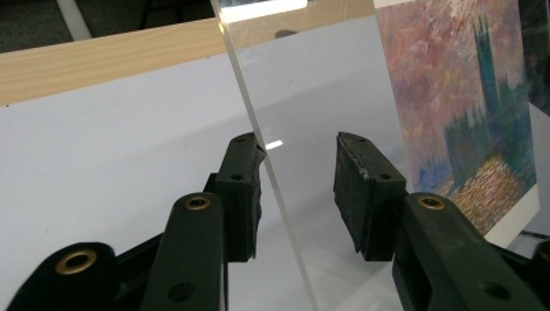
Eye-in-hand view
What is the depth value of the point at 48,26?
121.2 cm.
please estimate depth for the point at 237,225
8.2 cm.
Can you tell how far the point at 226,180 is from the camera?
7.9 cm.
